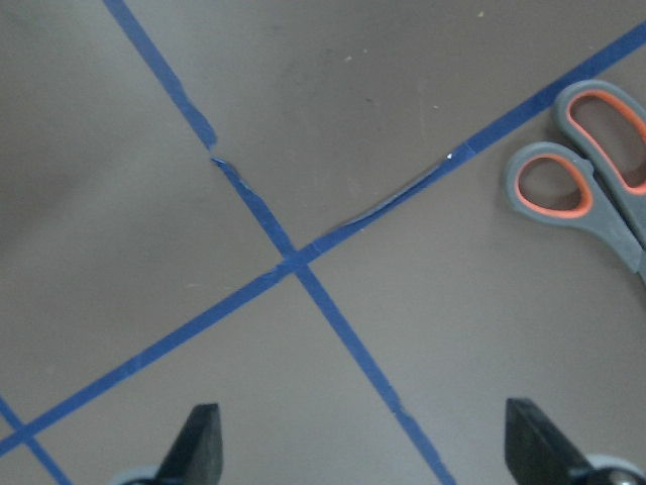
What's the range from the camera to point (203,338)? Answer: 11.9 inches
Tell me the distance from the viewpoint to point (534,187). Answer: 10.2 inches
Estimate the camera's range to point (577,388). Answer: 11.1 inches
Depth of point (236,328) from the viewer? Answer: 11.7 inches
Does the camera see point (527,80) at a greater distance than point (106,300)? Answer: No
the depth at point (203,231)? Answer: 11.2 inches
How far do you reckon point (203,231) is from point (534,187)? Answer: 7.6 inches
